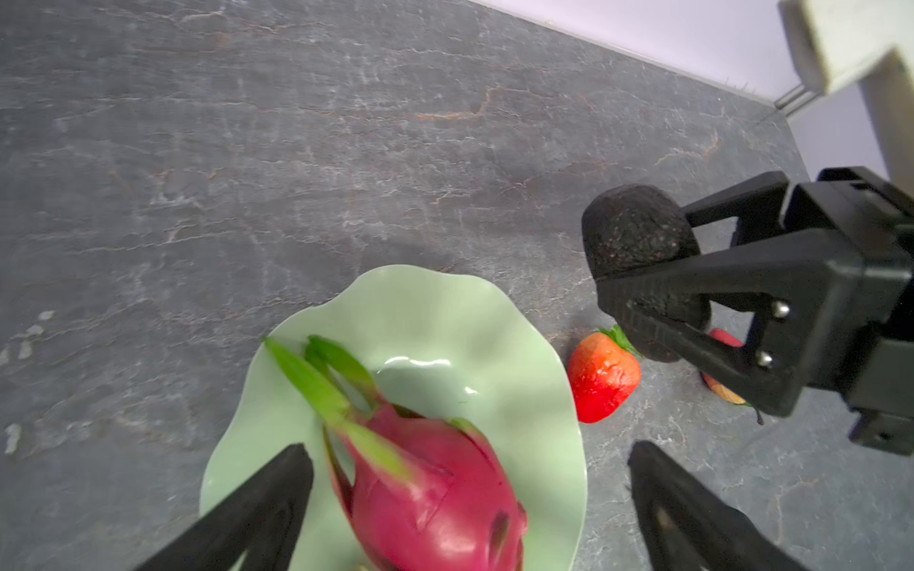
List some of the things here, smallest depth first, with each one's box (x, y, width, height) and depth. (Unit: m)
pink dragon fruit: [265, 336, 262, 235]; 0.163 m
light green plate: [200, 266, 386, 305]; 0.262 m
red strawberry: [568, 325, 73, 98]; 0.271 m

